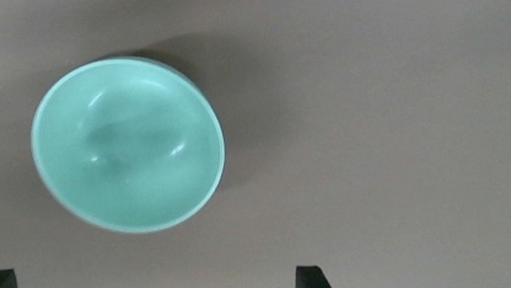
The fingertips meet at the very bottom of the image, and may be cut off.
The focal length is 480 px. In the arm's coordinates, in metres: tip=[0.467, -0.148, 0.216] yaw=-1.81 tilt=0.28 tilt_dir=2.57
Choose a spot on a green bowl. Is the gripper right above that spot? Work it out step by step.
Green bowl: at (129, 138)
Where the gripper would land: (196, 77)
Offset right in the picture: about -0.053 m
Offset up in the picture: about -0.049 m
Picture right, in the arm's axes = (cos(yaw), sin(yaw)) = (cos(-1.81), sin(-1.81)) = (-0.237, -0.972)
Picture up, in the arm's axes = (-sin(yaw), cos(yaw)) = (0.972, -0.237)
Move = offset right * picture right + offset up * picture up = -0.053 * (-0.237, -0.972) + (-0.049) * (0.972, -0.237) = (-0.035, 0.063) m
Target = tip + move = (0.467, -0.148) + (-0.035, 0.063) = (0.432, -0.085) m
Distance to move = sqrt((-0.035)^2 + 0.063^2) = 0.072 m
Lined up (within 0.02 m)? 0.072 >= 0.02, so no
